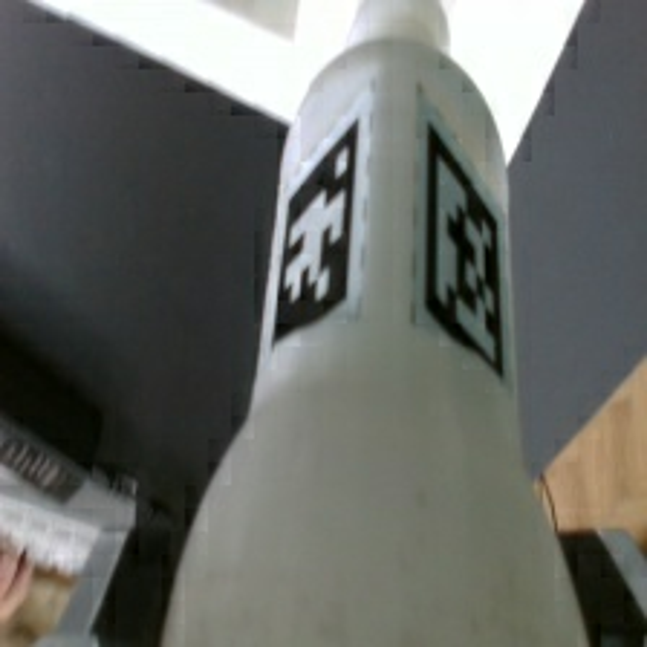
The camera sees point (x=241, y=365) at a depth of 12.4 in.
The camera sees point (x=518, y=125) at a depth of 7.0 in.
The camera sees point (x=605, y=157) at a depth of 8.5 in.
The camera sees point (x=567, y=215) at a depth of 9.2 in.
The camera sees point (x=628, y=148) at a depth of 8.4 in.
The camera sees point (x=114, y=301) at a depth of 11.5 in.
